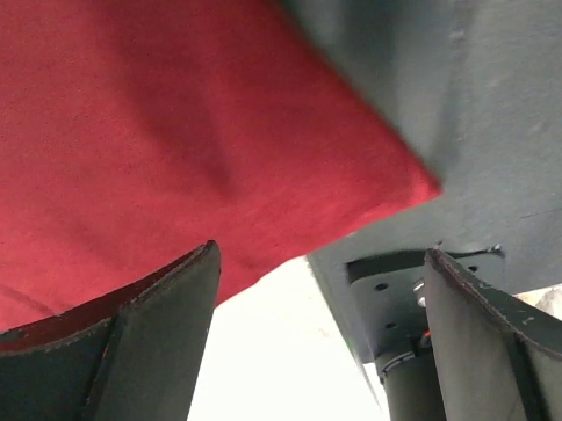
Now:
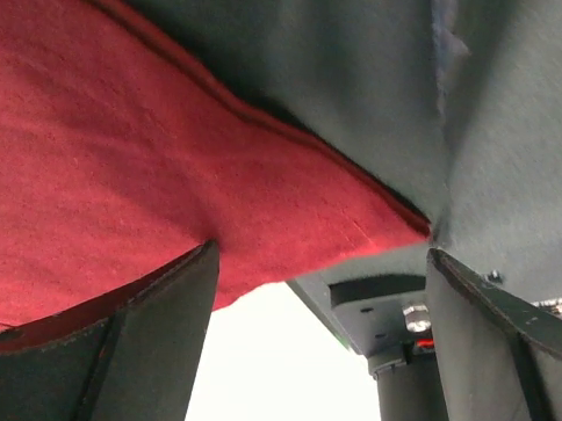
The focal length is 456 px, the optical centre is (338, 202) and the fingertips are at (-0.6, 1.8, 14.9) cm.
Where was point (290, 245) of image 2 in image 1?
[316, 208]
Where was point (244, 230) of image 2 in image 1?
[276, 189]
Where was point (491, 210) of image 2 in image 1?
[494, 169]
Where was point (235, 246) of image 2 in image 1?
[266, 209]
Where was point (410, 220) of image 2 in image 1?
[426, 177]
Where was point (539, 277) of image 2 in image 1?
[536, 254]
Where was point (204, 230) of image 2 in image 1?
[240, 189]
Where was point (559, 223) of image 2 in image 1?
[552, 186]
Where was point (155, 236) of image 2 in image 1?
[194, 196]
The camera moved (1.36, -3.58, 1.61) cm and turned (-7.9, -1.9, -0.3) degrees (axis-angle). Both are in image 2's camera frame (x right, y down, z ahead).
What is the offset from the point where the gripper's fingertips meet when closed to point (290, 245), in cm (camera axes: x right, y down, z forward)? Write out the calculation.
Match in image 1: (316, 208)
Lens distortion: small
With the camera's turn undone = (316, 208) rotated by (7.9, 1.9, 0.3) degrees = (331, 145)
Parallax in y = 145 - 245 = -100 px
Pixels from centre = 145 - 202 = -57 px
Depth = (focal length * move down - pixels from centre * move ahead) / parallax = (456 * (-3.58) - (-57) * 1.61) / (-100) = (-1632.48 - (-91.77)) / (-100) = -1540.71 / (-100) = 15.4 cm
Right of the camera = (x - centre x) * depth / focal length = (290 - 338) * 15.4 / 456 = -1.6 cm
Down from the camera = (y - centre y) * depth / focal length = (245 - 202) * 15.4 / 456 = 1.5 cm
Offset = (right, down, depth) - fingertips = (-1.6, 1.5, 15.4) - (-0.6, 1.8, 14.9) = (-1.0, -0.3, 0.5) cm
Between the fingers? maybe
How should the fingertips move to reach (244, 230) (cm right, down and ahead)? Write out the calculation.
Match in image 1: (276, 189)
Lens distortion: small
With the camera's turn undone = (276, 189) rotated by (7.9, 1.9, 0.3) degrees = (291, 125)
Parallax in y = 125 - 230 = -105 px
Pixels from centre = 125 - 202 = -77 px
Depth = (focal length * move down - pixels from centre * move ahead) / parallax = (456 * (-3.58) - (-77) * 1.61) / (-105) = (-1632.48 - (-123.97)) / (-105) = -1508.51 / (-105) = 14.4 cm
Right of the camera = (x - centre x) * depth / focal length = (244 - 338) * 14.4 / 456 = -3.0 cm
Down from the camera = (y - centre y) * depth / focal length = (230 - 202) * 14.4 / 456 = 0.9 cm
Offset = (right, down, depth) - fingertips = (-3.0, 0.9, 14.4) - (-0.6, 1.8, 14.9) = (-2.4, -0.9, -0.5) cm
Between the fingers? maybe
